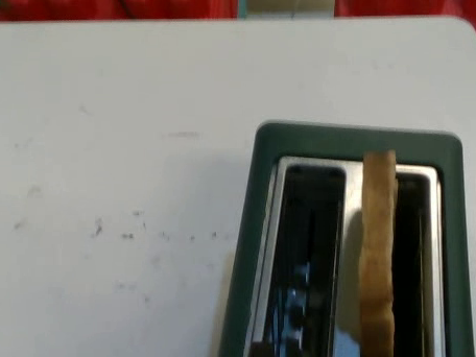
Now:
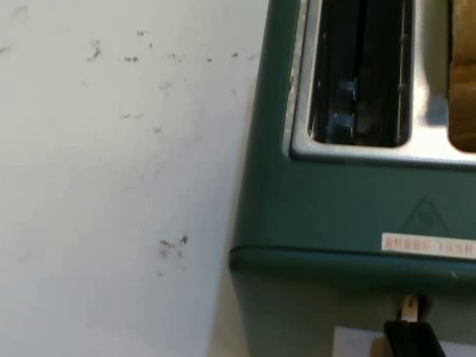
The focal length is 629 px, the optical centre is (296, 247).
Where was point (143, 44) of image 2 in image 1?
[138, 223]
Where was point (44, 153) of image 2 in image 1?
[50, 319]
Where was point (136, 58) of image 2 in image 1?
[131, 235]
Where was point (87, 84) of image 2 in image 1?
[89, 257]
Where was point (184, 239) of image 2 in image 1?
out of view
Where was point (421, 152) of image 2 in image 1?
out of view
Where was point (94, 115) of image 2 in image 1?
[94, 285]
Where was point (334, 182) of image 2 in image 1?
out of view
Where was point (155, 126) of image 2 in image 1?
[144, 296]
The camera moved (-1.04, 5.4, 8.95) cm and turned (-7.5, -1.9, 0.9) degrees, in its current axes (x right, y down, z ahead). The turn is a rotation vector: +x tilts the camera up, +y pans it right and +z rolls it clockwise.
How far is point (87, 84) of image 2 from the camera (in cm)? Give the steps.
In image 1: (89, 257)
Lens distortion: small
Corrected for the turn = (89, 257) rotated by (7.5, 1.9, -0.9) degrees = (110, 178)
Shift in y = 178 - 84 = 94 px
Pixels from centre = 178 - 247 = -69 px
Depth = (focal length * move down - pixels from centre * move ahead) / shift = (629 * 5.4 - (-69) * 8.95) / 94 = (3396.6 - (-617.55)) / 94 = 4014.15 / 94 = 42.7 cm
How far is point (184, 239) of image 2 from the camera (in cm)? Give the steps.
In image 1: out of view, so can't triangulate
Estimated depth ≈ 38.2 cm
